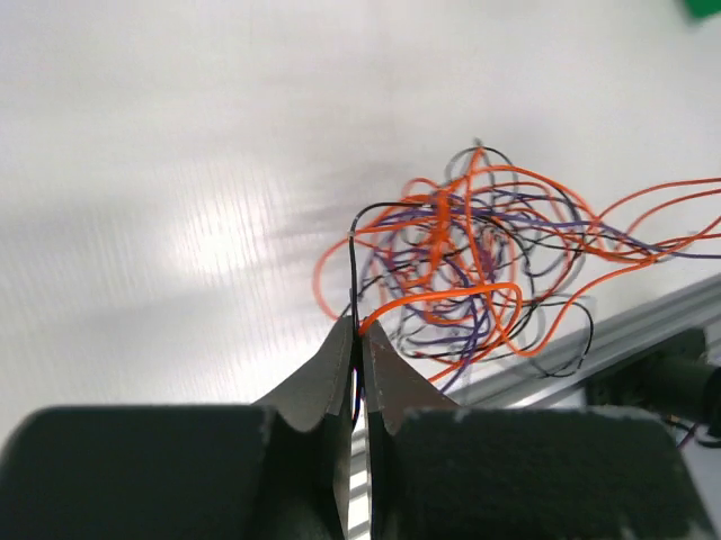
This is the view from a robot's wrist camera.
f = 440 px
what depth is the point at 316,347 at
That's 0.311 m.
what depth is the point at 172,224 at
That's 0.269 m.
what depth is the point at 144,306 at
That's 0.266 m.
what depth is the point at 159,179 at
That's 0.265 m.
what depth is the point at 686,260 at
That's 0.485 m.
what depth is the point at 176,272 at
That's 0.272 m.
